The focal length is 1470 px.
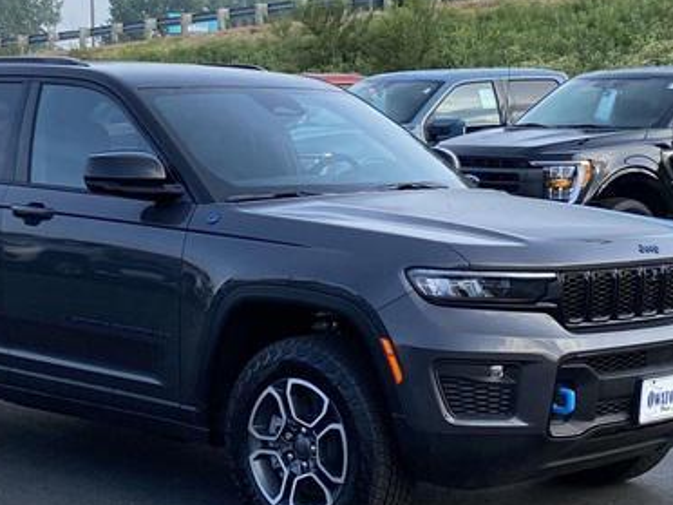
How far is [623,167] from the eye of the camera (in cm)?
1215

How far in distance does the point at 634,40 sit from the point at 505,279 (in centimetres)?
2851

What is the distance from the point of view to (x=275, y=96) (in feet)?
21.1

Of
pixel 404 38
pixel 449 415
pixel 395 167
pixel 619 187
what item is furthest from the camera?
pixel 404 38

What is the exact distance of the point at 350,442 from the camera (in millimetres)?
5108

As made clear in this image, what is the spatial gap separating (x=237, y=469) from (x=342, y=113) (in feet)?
6.31

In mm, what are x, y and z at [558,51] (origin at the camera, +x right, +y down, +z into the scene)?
(5048, -4582, 33732)

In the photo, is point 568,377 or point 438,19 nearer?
point 568,377

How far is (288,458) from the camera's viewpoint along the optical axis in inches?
210

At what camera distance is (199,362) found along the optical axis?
5.50 meters

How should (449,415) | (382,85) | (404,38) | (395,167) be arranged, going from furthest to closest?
1. (404,38)
2. (382,85)
3. (395,167)
4. (449,415)

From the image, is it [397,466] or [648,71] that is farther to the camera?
[648,71]

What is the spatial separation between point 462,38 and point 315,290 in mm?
29724

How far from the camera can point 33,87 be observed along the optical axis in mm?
6380

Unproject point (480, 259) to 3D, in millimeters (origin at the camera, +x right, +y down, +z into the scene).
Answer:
(480, 24, 4935)

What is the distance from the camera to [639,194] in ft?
41.2

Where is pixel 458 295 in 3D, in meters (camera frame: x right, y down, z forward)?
(0.41, 0.14, 4.93)

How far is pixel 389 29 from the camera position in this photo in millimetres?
30622

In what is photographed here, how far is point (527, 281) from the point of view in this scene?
4962mm

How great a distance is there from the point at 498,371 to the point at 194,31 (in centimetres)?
4642

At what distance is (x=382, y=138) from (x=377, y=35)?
964 inches

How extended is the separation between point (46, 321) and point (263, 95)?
136cm

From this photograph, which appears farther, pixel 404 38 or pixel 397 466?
pixel 404 38
